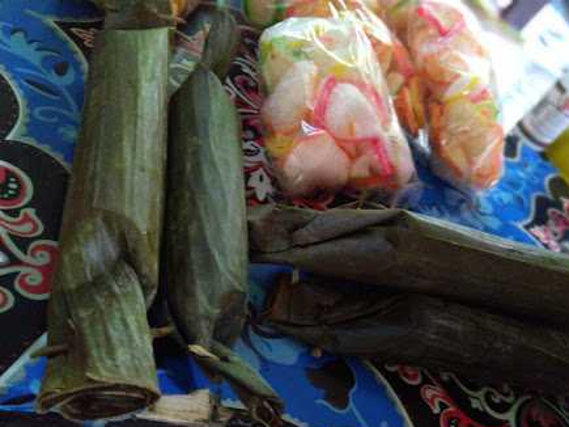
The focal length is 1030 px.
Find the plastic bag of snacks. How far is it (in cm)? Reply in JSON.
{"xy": [328, 110], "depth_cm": 68.9}
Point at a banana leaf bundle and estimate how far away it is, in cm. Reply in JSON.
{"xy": [211, 223], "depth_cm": 59.3}
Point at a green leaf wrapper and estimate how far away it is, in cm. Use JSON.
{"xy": [110, 236], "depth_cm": 55.0}
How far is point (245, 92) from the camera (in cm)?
75.2
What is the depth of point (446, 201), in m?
0.782
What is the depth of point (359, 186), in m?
0.715
